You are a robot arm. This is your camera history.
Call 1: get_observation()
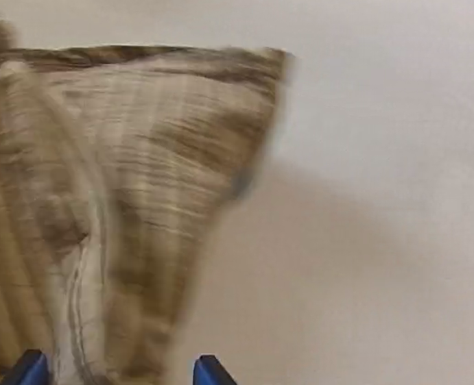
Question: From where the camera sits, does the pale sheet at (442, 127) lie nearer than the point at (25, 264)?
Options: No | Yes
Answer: No

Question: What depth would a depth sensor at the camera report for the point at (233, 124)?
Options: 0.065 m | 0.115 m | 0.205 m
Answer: 0.205 m

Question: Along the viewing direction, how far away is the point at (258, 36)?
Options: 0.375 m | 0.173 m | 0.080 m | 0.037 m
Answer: 0.375 m

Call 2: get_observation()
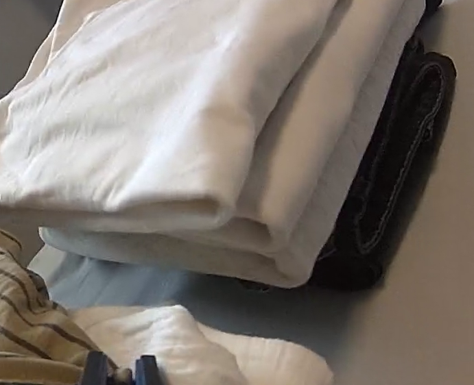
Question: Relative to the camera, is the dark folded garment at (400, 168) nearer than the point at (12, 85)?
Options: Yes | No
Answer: Yes

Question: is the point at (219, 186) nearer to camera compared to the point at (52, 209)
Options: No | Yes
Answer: Yes

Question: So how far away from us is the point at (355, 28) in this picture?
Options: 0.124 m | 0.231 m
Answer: 0.231 m

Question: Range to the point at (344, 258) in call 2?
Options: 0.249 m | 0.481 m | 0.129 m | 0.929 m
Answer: 0.249 m

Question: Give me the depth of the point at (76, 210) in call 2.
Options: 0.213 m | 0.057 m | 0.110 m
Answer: 0.213 m

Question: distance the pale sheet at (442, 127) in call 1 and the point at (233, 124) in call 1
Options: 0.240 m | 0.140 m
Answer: 0.240 m

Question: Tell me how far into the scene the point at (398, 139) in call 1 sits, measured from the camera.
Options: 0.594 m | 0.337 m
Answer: 0.337 m

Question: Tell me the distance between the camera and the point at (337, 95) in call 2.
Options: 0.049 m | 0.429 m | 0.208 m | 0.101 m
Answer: 0.208 m

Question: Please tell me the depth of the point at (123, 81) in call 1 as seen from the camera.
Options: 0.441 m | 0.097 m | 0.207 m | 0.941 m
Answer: 0.207 m

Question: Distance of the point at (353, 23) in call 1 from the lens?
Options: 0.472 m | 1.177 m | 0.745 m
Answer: 0.472 m

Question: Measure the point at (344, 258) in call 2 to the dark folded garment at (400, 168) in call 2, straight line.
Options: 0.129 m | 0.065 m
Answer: 0.065 m

